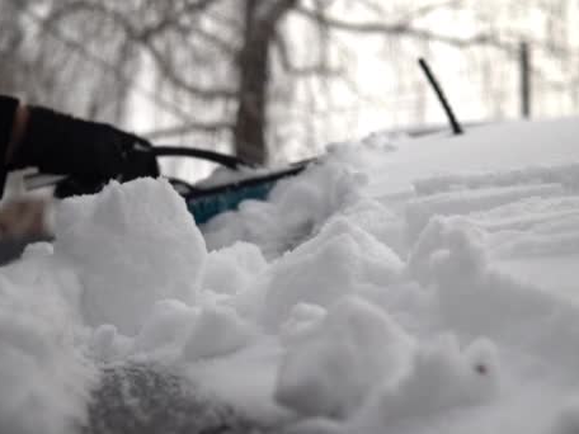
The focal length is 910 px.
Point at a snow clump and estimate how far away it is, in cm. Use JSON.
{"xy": [131, 250], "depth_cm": 82.3}
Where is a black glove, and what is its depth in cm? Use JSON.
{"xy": [83, 149], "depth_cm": 108.6}
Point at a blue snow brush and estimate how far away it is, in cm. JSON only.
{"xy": [188, 190], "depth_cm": 117.2}
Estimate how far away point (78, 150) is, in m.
1.084
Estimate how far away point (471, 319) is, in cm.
66.3
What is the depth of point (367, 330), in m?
0.634
